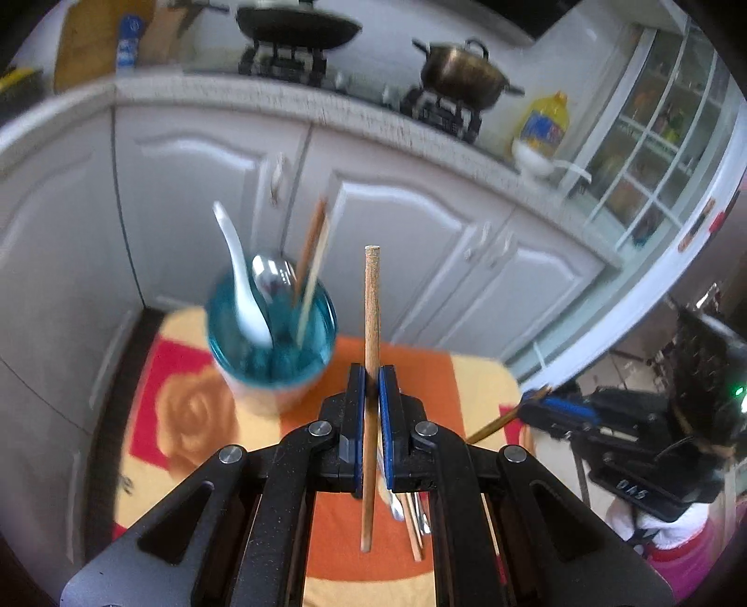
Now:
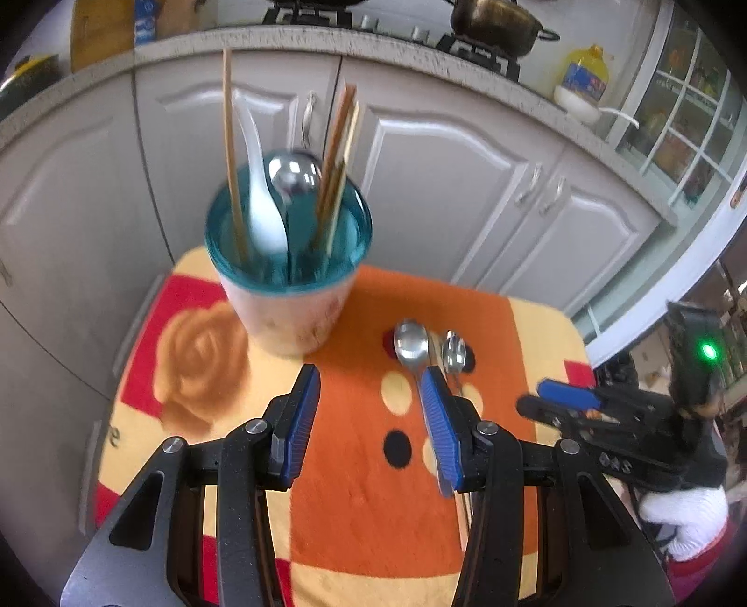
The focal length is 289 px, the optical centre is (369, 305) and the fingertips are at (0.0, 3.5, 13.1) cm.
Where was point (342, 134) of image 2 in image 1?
[315, 245]
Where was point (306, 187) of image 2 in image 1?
[282, 283]
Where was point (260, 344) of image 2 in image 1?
[246, 406]
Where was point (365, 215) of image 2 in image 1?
[332, 317]
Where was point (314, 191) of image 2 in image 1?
[289, 287]
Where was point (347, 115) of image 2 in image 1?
[320, 230]
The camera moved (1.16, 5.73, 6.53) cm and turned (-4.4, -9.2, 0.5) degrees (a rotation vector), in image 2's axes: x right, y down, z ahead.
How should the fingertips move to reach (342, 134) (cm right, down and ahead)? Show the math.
Match in image 1: (315, 245)
Lens distortion: too large to triangulate
Depth ≈ 19.3 cm
Right of the camera ≈ -2.1 cm
Down from the camera ≈ -13.2 cm
Offset = (right, down, depth) − fingertips = (-2.1, -13.2, 19.3) − (0.0, 3.5, 13.1) = (-2.1, -16.7, 6.2) cm
Is that point where the fingertips would close? no
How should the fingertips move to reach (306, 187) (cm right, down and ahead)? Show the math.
Match in image 1: (282, 283)
Lens distortion: too large to triangulate
Depth ≈ 21.4 cm
Right of the camera ≈ -5.1 cm
Down from the camera ≈ -9.5 cm
Offset = (right, down, depth) − fingertips = (-5.1, -9.5, 21.4) − (0.0, 3.5, 13.1) = (-5.1, -13.0, 8.3) cm
Is that point where the fingertips would close? no
